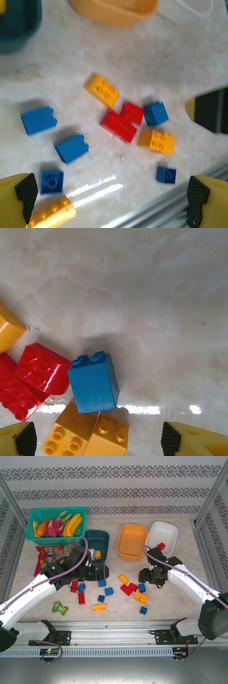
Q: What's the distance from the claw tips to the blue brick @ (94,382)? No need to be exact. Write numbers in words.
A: three inches
